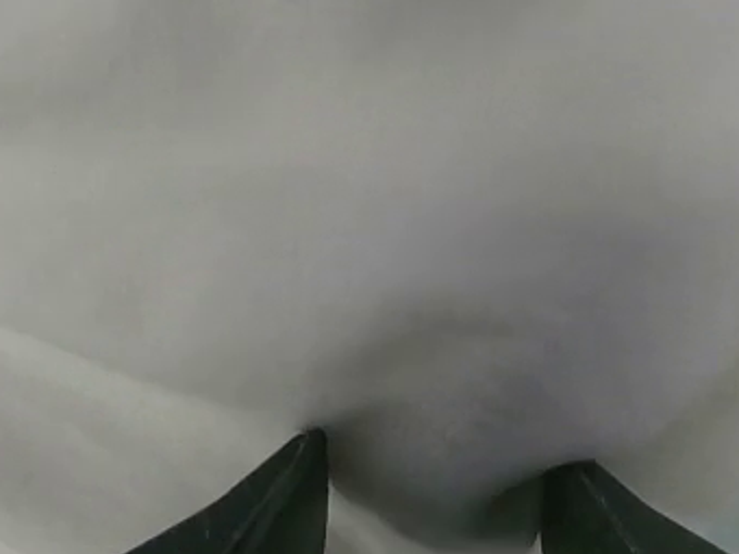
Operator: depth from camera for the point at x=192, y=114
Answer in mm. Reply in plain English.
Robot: The camera is 141 mm from the point at x=192, y=114.
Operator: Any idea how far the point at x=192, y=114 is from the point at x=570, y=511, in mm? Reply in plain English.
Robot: Approximately 85 mm.
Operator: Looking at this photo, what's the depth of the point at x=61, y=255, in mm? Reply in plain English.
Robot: Its depth is about 154 mm.
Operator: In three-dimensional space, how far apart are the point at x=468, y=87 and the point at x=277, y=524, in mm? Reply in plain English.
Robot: Straight line: 69 mm.
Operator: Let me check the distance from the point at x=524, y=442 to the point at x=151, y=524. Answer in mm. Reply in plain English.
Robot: About 78 mm apart.
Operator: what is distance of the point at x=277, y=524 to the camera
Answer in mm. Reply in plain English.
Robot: It's about 102 mm away.
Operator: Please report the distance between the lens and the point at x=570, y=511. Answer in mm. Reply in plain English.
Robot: Looks like 114 mm.
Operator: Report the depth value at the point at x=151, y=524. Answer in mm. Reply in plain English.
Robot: The point at x=151, y=524 sits about 171 mm away.
